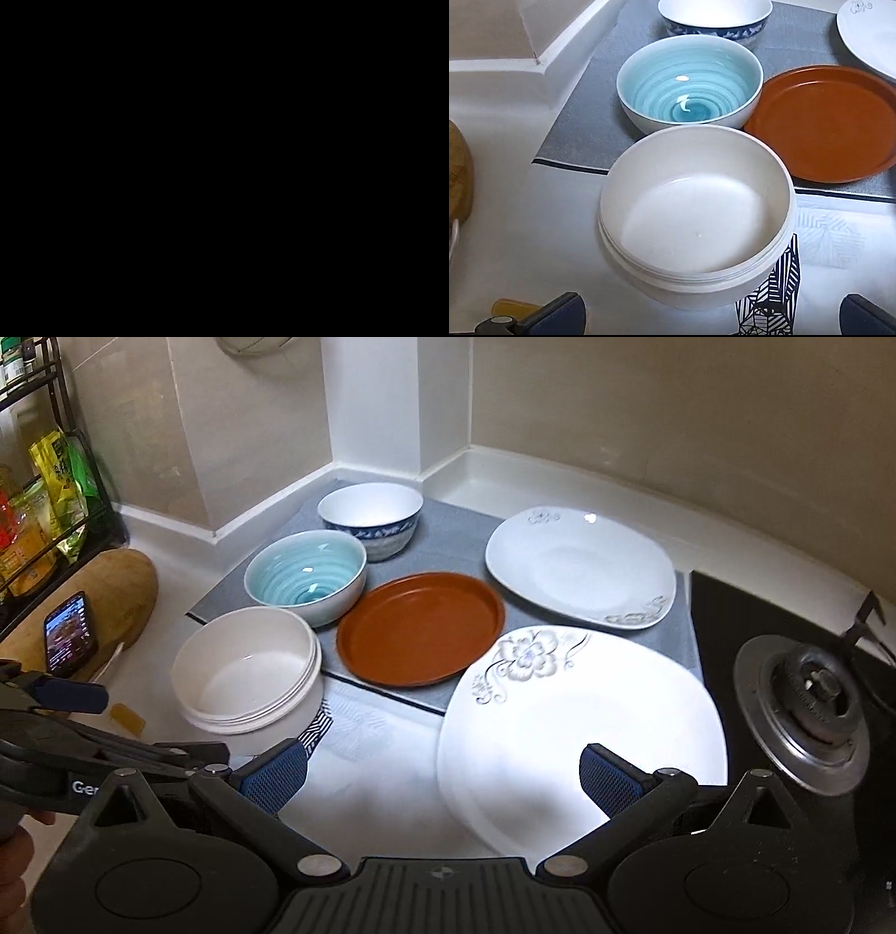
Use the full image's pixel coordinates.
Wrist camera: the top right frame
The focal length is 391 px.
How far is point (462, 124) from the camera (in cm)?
36.8
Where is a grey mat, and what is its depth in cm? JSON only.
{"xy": [589, 115], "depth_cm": 35.0}
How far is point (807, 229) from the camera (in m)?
0.283
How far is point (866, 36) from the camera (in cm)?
43.2
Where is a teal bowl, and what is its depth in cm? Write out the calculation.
Location: (689, 89)
Edges: (615, 87), (763, 78)
Size in pixels = sqrt((763 - 615)^2 + (87 - 78)^2) = 148 px
True size: about 12.3 cm
Distance = focal length * true size / size in pixels = 391 * 12.3 / 148 = 32.5 cm
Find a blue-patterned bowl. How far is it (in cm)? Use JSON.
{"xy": [715, 10], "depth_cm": 40.8}
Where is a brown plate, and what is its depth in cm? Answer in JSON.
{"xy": [828, 123], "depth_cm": 33.6}
